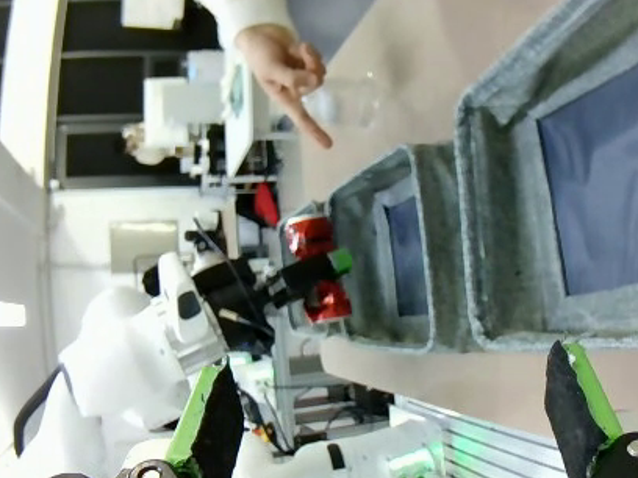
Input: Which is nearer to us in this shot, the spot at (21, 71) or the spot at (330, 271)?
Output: The spot at (330, 271).
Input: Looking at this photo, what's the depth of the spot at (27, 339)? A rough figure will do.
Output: 4.4 meters.
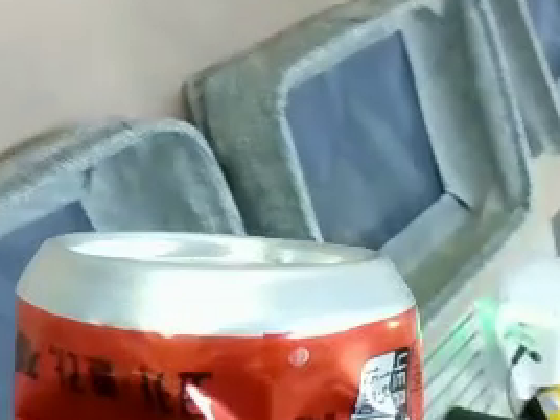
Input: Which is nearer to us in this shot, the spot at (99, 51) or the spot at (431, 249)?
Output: The spot at (99, 51).
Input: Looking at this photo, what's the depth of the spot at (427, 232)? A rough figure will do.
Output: 0.7 meters.
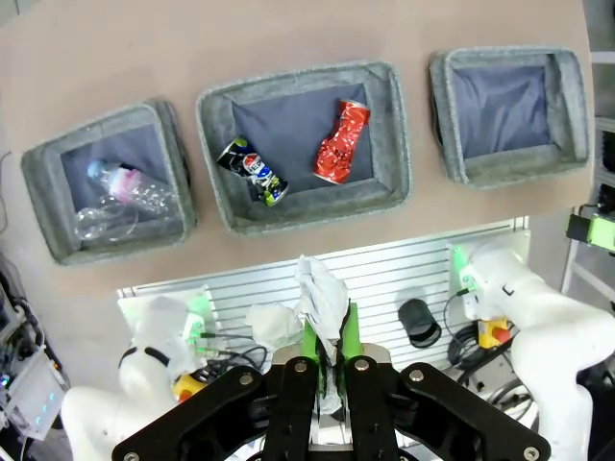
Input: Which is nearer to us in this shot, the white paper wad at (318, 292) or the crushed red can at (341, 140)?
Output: The white paper wad.
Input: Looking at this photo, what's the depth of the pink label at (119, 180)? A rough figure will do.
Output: 0.5 meters.
